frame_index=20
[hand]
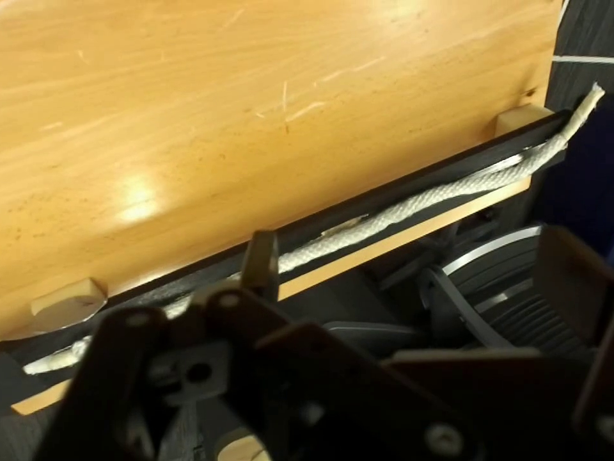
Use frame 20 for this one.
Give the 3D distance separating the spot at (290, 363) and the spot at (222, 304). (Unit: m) The spot at (290, 363) and the spot at (222, 304) sit about 0.031 meters from each other.
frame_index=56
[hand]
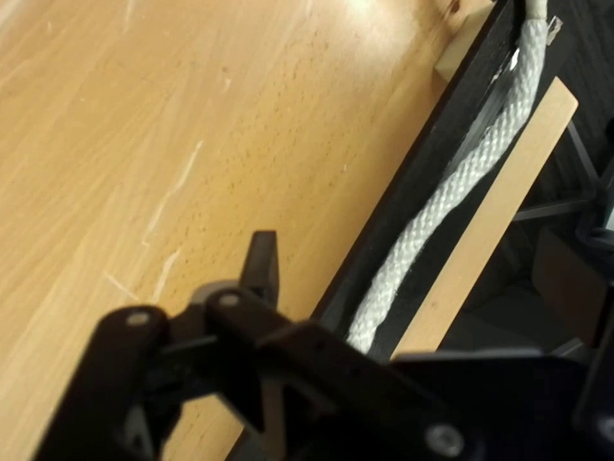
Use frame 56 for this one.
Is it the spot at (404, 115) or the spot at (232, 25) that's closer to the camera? Of the spot at (404, 115) and the spot at (232, 25), the lower depth value goes to the spot at (232, 25).
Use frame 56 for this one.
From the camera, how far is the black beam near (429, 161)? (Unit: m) The estimated depth of the black beam near (429, 161) from the camera is 0.360 meters.
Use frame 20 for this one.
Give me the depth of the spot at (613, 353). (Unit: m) The z-distance from the camera to the spot at (613, 353) is 0.082 meters.
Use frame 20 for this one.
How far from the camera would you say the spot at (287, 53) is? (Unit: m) The picture puts the spot at (287, 53) at a depth of 0.424 meters.
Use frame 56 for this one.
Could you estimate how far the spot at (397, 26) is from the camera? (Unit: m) The spot at (397, 26) appears at a camera distance of 0.381 meters.
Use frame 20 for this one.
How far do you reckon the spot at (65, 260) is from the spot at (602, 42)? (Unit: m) Straight-line distance, the spot at (65, 260) to the spot at (602, 42): 1.724 meters.
